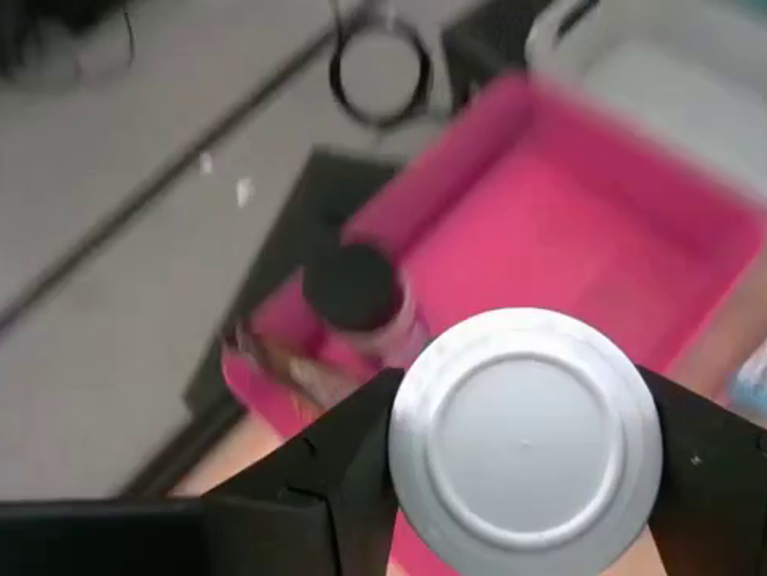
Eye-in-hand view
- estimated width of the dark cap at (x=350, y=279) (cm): 3.9
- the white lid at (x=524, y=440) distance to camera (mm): 78
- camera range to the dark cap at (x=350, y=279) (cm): 23.4
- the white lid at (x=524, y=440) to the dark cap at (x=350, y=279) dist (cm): 16.8
